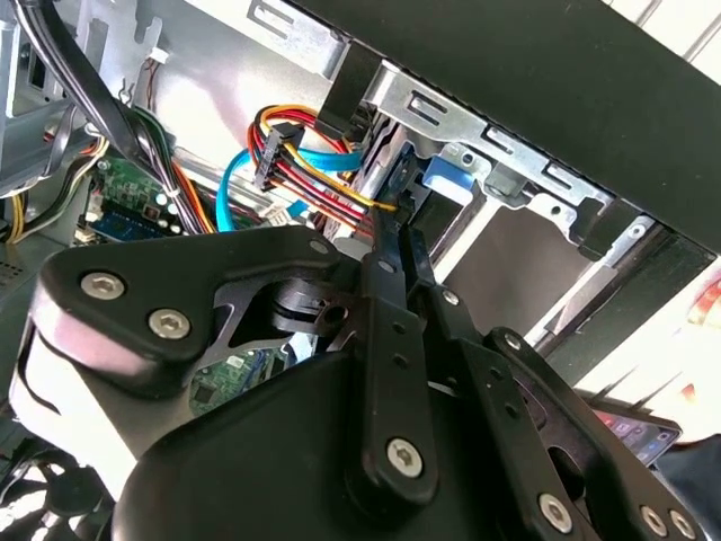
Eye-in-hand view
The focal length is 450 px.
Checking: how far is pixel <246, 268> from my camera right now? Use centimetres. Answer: Approximately 9.2cm.
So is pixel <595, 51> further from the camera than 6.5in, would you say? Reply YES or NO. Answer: NO
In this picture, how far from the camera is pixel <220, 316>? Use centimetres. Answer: Estimated at 9.3cm.
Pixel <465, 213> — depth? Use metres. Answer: It's roughly 0.159m from the lens.
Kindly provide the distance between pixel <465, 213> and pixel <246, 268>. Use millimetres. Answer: Close to 93mm.
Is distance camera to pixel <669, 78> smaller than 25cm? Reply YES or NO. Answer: YES
